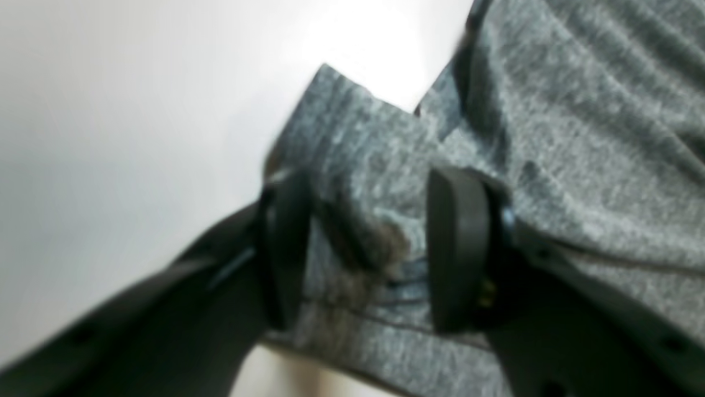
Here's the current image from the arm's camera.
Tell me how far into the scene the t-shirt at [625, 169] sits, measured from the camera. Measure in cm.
21.3 centimeters from the camera.
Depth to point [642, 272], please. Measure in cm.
20.4 centimeters, roughly.
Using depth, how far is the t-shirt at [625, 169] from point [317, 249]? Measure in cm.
It's about 17.9 centimeters.
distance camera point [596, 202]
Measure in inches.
Depth: 8.2 inches.
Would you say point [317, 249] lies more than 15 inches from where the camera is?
No.
